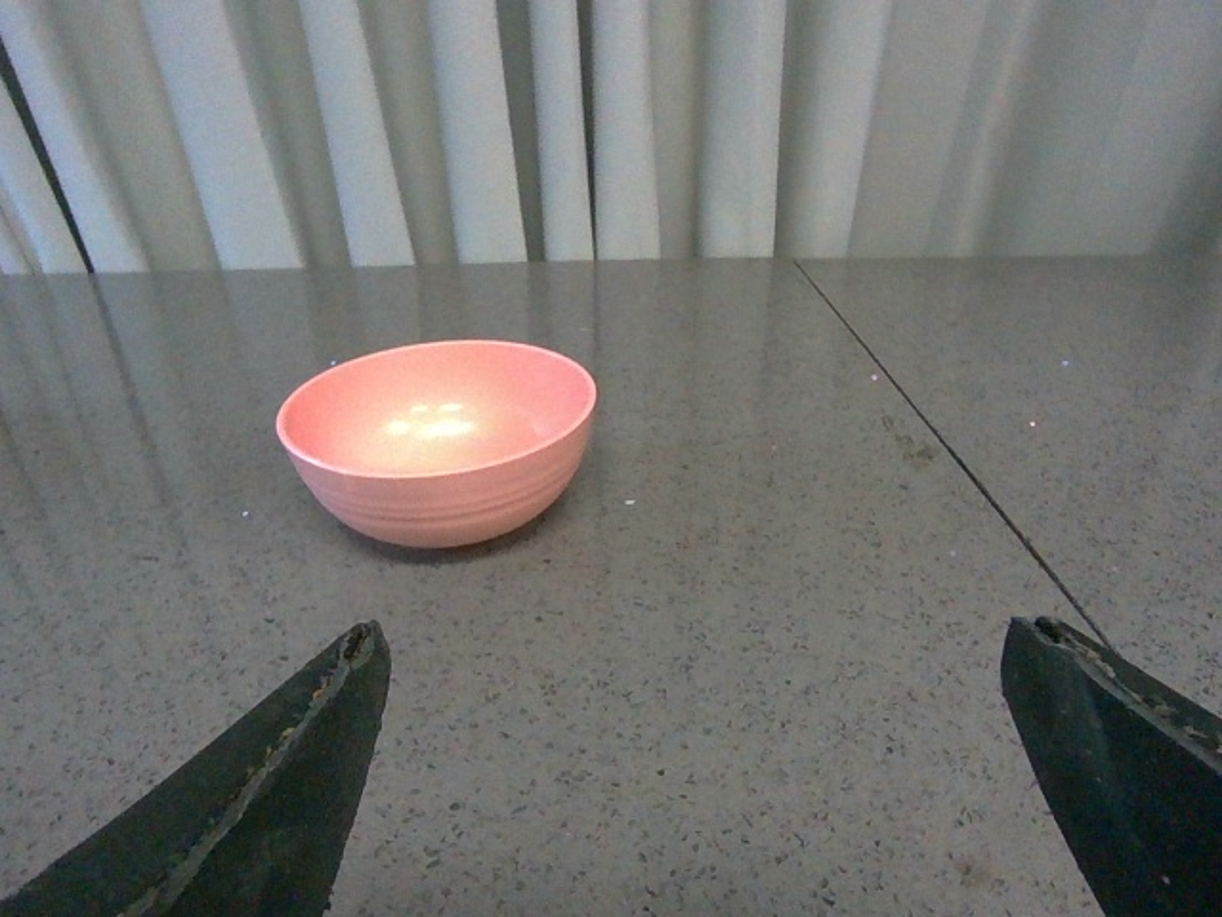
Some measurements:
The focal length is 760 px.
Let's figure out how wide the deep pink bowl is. 4.7 inches.
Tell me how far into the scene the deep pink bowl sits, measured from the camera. 15.4 inches.
